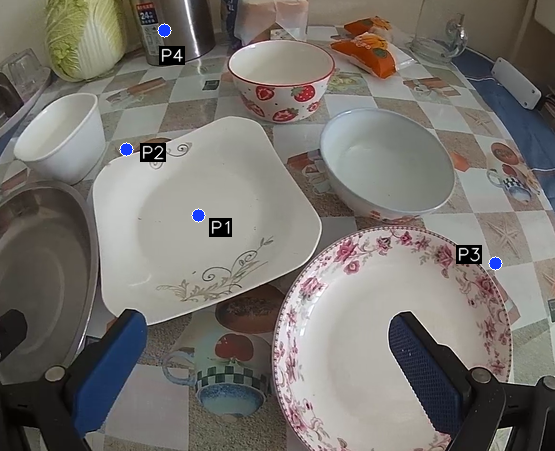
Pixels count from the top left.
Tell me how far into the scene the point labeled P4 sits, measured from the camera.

That's 34.5 cm.

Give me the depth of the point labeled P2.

It's about 29.3 cm away.

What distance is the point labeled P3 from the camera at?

Roughly 21.8 cm from the viewpoint.

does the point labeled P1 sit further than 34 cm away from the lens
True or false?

false

